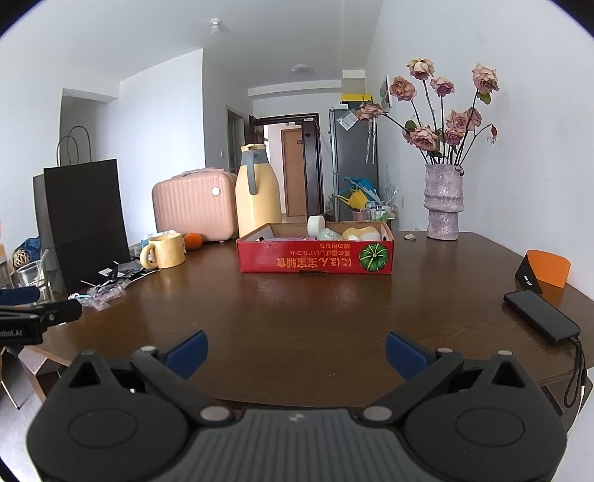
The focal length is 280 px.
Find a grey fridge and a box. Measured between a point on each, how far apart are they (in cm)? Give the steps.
Grey fridge: pixel (349, 144), depth ≈ 306.8 cm
Box: pixel (260, 255), depth ≈ 57.6 cm
Gap across the image ≈ 162.1 cm
Depth gap = 306.8 - 57.6 = 249.2 cm
Distance = sqrt(gap across the image^2 + depth gap^2) = sqrt(162.1^2 + 249.2^2) = 297.3 cm
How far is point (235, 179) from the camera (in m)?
0.878
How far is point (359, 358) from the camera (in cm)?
29.6
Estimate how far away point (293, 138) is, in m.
4.902
